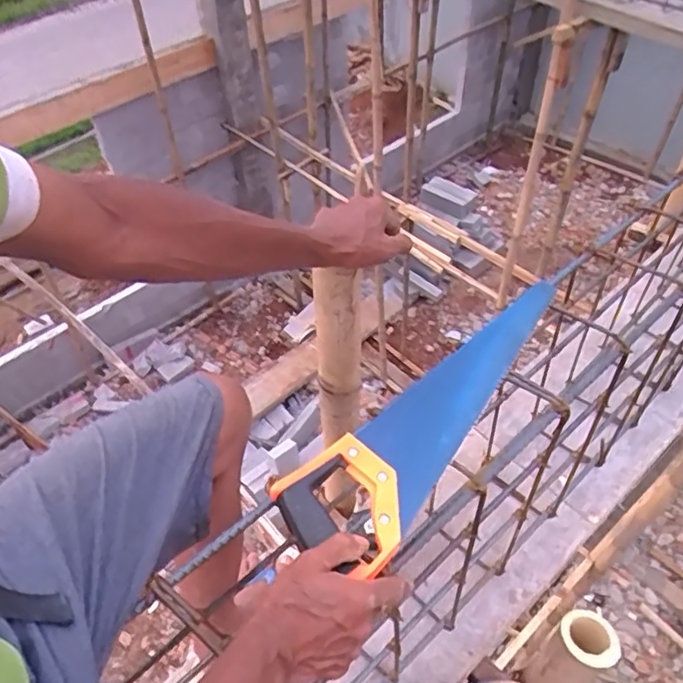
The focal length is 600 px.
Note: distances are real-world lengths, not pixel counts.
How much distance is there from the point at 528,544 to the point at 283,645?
0.719m

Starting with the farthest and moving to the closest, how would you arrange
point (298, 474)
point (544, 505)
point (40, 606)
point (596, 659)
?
point (544, 505) → point (596, 659) → point (298, 474) → point (40, 606)

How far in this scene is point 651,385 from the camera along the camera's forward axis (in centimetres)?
123.1

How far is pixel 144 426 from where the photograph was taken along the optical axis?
606mm

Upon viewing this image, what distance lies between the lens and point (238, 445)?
2.445ft

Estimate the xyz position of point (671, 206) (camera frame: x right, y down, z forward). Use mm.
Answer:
(564, -231, 1022)

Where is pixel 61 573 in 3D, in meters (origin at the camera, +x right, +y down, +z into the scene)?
(-0.219, 0.182, 0.468)

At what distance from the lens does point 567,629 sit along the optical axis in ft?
2.592

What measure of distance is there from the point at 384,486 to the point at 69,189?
1.185 ft

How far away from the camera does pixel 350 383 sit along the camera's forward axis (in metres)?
0.847

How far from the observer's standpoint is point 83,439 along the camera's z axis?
0.574 meters

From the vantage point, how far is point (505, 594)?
989 millimetres

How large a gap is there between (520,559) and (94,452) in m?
0.757

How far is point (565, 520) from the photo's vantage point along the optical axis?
109.1 cm

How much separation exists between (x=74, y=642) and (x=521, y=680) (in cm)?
77.6

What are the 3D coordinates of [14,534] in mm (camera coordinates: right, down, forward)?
(-263, 155, 480)

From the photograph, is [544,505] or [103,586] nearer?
[103,586]

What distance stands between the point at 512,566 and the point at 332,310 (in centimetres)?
58.7

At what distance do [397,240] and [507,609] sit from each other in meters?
0.667

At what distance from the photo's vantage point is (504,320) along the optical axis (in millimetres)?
700

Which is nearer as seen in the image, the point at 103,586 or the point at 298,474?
the point at 103,586

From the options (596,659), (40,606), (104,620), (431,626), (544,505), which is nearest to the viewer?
(40,606)

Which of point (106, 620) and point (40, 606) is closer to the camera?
point (40, 606)
